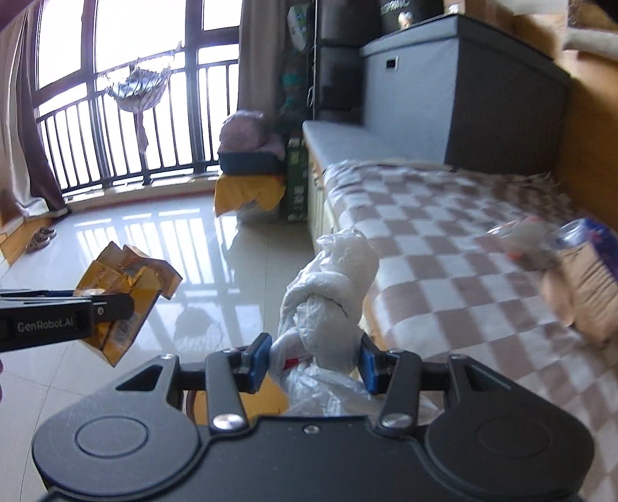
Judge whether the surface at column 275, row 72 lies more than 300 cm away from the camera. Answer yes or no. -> no
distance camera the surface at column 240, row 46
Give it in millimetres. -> 1284 mm
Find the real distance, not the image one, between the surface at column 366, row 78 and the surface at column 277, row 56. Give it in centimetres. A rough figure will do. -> 75 cm
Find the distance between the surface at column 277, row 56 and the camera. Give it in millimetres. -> 1314 mm
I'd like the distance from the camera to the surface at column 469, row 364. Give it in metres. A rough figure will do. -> 0.08 m
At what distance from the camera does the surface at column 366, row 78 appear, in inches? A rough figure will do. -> 36 in
